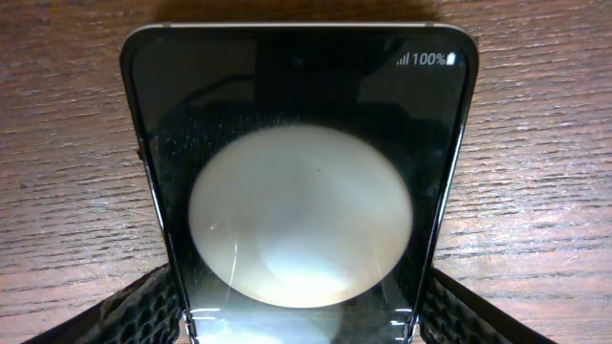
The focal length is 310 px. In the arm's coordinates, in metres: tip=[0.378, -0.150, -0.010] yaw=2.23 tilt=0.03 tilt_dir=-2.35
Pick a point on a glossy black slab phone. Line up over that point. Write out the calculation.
Glossy black slab phone: pixel (226, 80)
Where the gripper would land: (303, 282)
Error right in the picture ≈ -0.016 m
Error up in the picture ≈ 0.061 m
Picture right, in the arm's axes = (cos(yaw), sin(yaw)) = (cos(2.23), sin(2.23)) = (-0.612, 0.790)
Picture up, in the arm's axes = (-sin(yaw), cos(yaw)) = (-0.790, -0.612)
Move = error right × picture right + error up × picture up = -0.016 × (-0.612, 0.790) + 0.061 × (-0.790, -0.612) = (-0.038, -0.050) m
New position = tip + move = (0.378, -0.150) + (-0.038, -0.050) = (0.340, -0.200) m
Distance to move = √((-0.038)² + (-0.050)²) = 0.063 m
Lined up before moving (within 0.02 m)? 0.063 ≥ 0.02, so no
